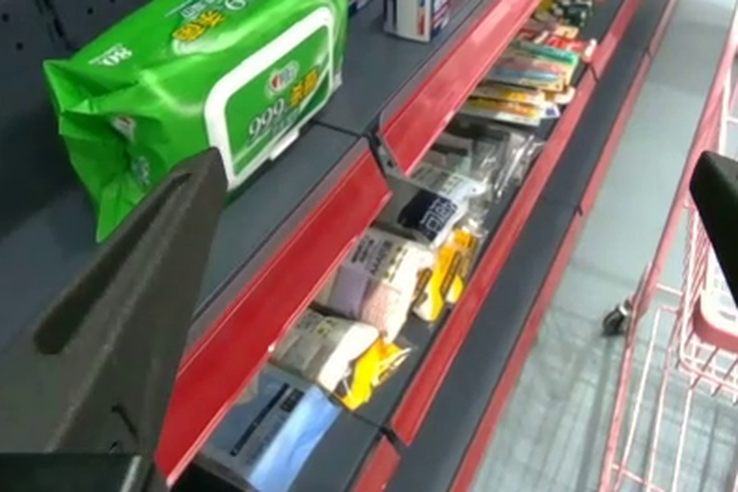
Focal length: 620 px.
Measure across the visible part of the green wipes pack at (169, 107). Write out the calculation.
Actual span ≈ 18.7 cm
Edges: (72, 164), (345, 7)
Span in pixels = √((345 − 72)² + (164 − 7)²) = 315 px
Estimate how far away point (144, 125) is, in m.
0.298
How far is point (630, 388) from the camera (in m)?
1.265
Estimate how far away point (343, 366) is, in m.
0.730
